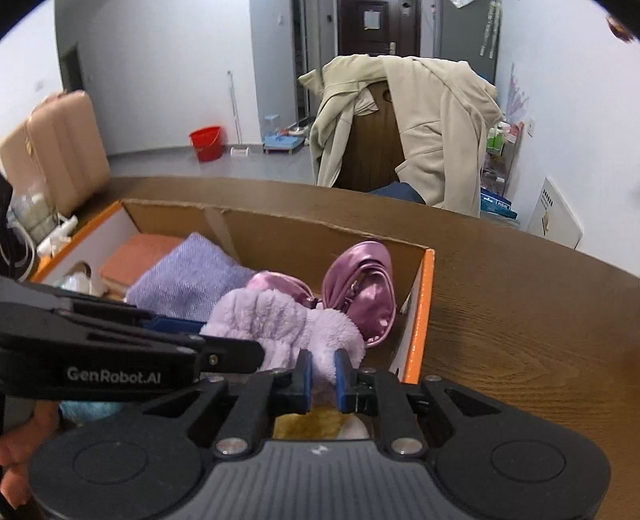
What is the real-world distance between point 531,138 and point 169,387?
166.2 cm

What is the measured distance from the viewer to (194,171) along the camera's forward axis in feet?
7.684

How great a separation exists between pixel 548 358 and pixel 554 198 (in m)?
0.979

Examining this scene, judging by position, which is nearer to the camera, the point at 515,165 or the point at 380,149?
the point at 380,149

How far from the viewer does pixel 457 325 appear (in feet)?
0.756

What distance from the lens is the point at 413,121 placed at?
0.696 m

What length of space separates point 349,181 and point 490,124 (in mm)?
468

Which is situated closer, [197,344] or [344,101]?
[197,344]

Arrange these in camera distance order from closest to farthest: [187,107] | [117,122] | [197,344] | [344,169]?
1. [197,344]
2. [344,169]
3. [187,107]
4. [117,122]

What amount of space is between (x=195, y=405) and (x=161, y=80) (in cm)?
340.6

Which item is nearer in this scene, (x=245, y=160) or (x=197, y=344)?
(x=197, y=344)

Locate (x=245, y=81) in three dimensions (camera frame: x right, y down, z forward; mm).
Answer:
(-663, -1807, 2060)

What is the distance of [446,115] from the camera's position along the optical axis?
64.2 centimetres

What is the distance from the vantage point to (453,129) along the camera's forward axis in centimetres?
64.9

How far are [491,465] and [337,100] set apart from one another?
0.892 meters

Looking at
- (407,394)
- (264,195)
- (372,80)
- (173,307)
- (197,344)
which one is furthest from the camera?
(372,80)

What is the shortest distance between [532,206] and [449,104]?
2.447 feet

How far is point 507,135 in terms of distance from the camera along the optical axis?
48.80 inches

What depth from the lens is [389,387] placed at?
0.089 metres

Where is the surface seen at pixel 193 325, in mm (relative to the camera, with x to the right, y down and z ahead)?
(-76, 22, 164)

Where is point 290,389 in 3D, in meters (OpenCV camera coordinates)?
(-0.010, 0.033, 0.094)

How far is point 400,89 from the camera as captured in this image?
26.09 inches

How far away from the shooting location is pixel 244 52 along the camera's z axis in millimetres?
1853
